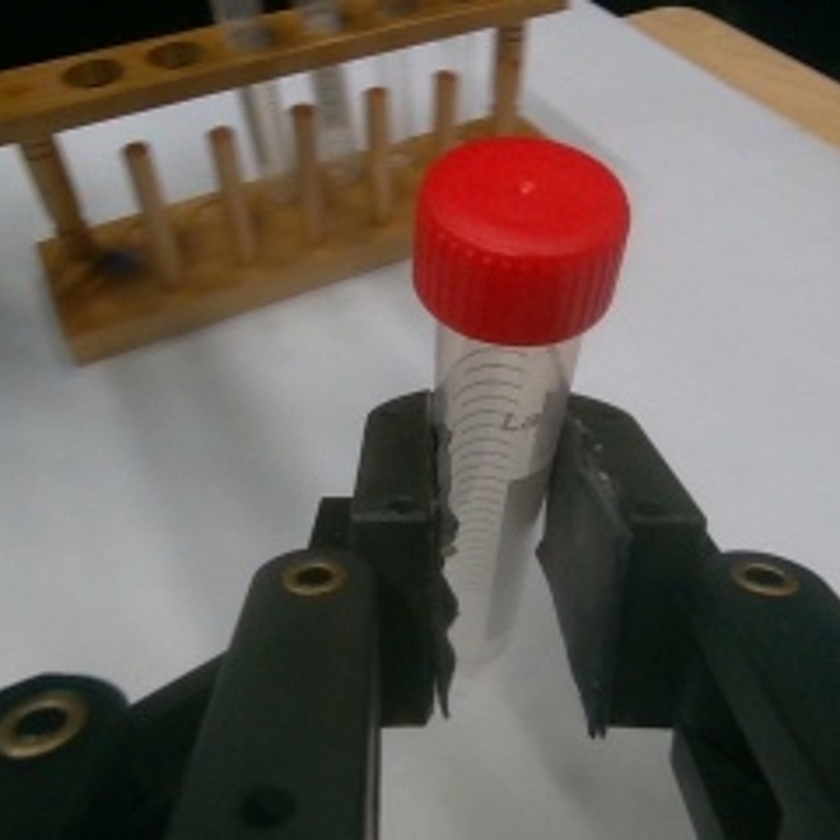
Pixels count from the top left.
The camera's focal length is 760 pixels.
**Question:** For my depth test, please say which of the cap at [519, 211] and the wooden rack at [159, 271] is the farther object.
**Answer:** wooden rack

**Question:** How far is the cap at [519, 211] from the wooden rack at [159, 271], in cm? Digits only.
**Answer:** 26.1

**Question:** How wide is the cap at [519, 211], so I know how far to open the claw, in cm? Digits only.
**Answer:** 1.7

